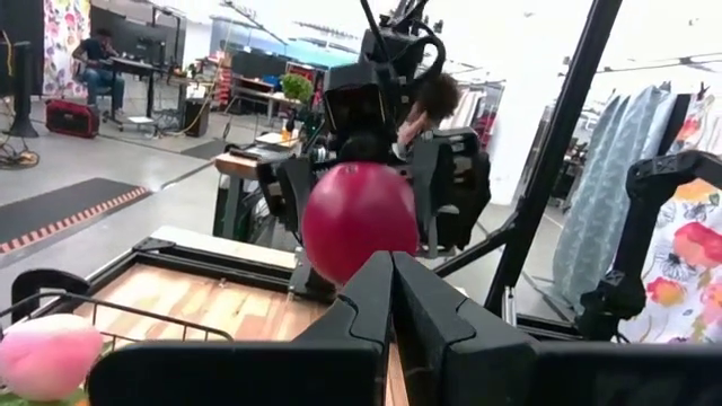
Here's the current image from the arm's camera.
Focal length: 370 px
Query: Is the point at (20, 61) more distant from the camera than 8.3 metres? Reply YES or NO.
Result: NO
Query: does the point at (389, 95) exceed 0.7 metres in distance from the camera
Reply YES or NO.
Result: NO
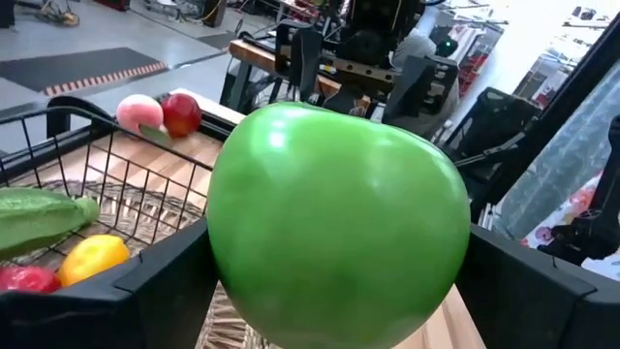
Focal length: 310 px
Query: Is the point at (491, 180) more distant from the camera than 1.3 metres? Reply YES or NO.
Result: NO
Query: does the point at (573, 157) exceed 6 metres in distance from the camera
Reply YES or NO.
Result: NO
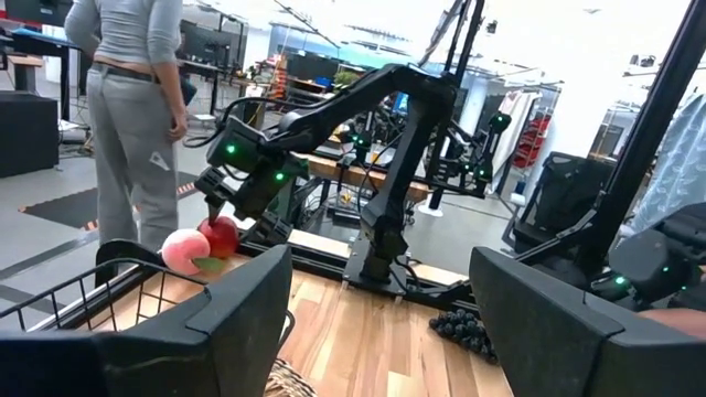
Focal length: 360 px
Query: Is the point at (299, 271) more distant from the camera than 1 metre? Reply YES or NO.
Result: NO
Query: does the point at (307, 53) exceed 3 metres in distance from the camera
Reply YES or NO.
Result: YES
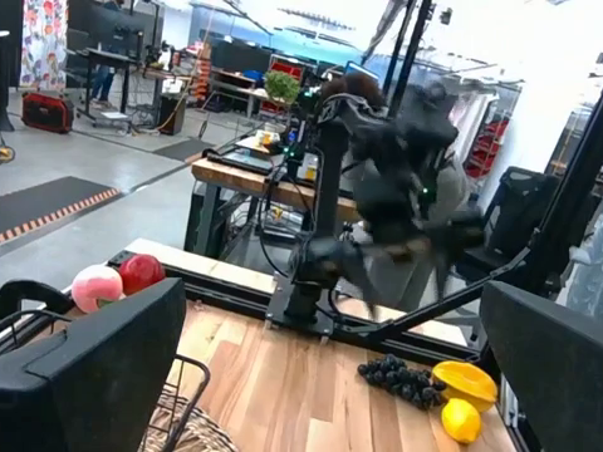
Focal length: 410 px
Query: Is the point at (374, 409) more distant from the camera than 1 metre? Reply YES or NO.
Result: NO
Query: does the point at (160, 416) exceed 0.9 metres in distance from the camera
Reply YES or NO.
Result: NO
